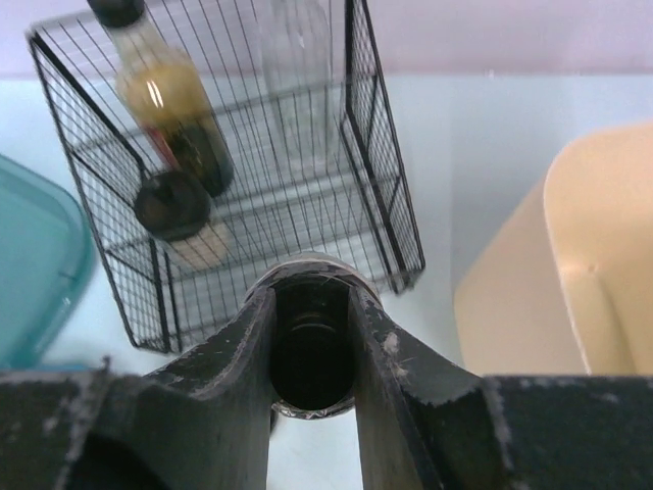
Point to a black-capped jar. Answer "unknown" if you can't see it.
(312, 357)
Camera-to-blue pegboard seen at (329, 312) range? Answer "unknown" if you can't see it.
unknown
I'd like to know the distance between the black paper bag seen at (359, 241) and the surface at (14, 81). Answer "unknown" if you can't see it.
unknown
